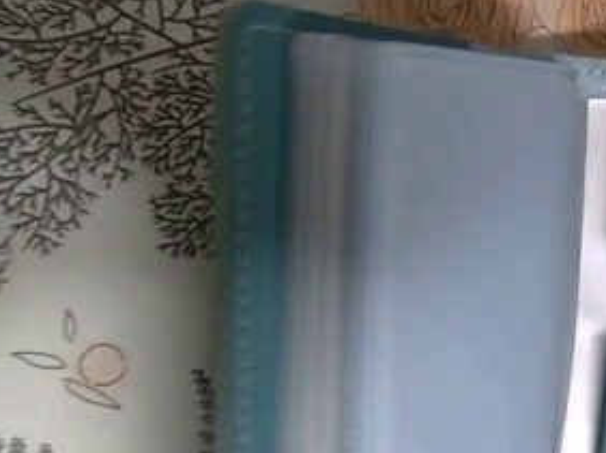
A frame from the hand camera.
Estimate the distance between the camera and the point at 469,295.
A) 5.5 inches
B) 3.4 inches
A)

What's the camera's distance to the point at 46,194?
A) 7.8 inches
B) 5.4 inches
B)

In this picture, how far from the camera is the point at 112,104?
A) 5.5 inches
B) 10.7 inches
A)

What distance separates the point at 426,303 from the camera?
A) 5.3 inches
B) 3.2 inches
A)

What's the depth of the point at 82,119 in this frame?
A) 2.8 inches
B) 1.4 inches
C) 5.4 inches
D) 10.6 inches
C)

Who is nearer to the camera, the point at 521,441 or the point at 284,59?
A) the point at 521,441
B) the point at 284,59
B)

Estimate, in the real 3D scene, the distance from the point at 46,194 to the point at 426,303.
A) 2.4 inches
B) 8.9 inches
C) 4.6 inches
A)

